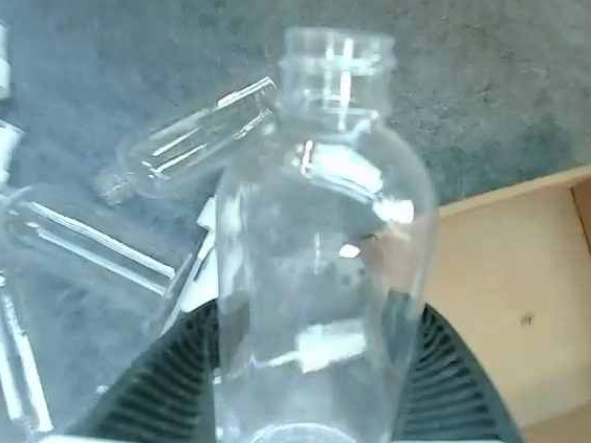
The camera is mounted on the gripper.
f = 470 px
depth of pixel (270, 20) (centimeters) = 29.8
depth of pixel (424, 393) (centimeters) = 9.4
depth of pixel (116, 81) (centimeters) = 28.8
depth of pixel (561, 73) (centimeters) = 31.1
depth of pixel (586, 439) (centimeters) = 26.5
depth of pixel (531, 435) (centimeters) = 28.4
